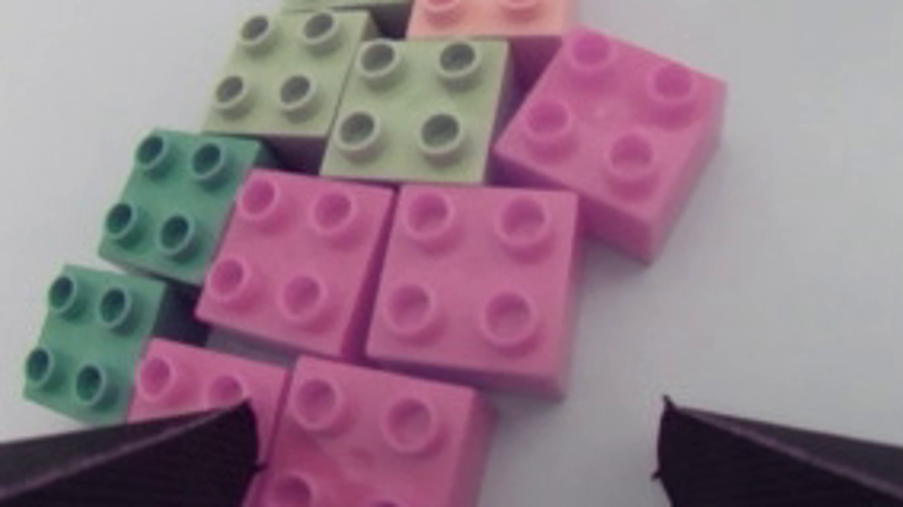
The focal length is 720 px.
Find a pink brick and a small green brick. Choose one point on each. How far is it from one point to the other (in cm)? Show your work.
Pink brick: at (607, 135), depth ~ 12.1 cm
Small green brick: at (432, 84), depth ~ 13.4 cm
Gap in the image plane ~ 3.2 cm
Depth gap = 13.4 - 12.1 = 1.3 cm
Straight-line distance = sqrt(gap in the image plane**2 + depth gap**2) = sqrt(3.2**2 + 1.3**2) = 3.5 cm
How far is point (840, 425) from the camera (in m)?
0.109
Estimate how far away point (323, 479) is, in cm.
10.8
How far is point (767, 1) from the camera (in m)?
0.145
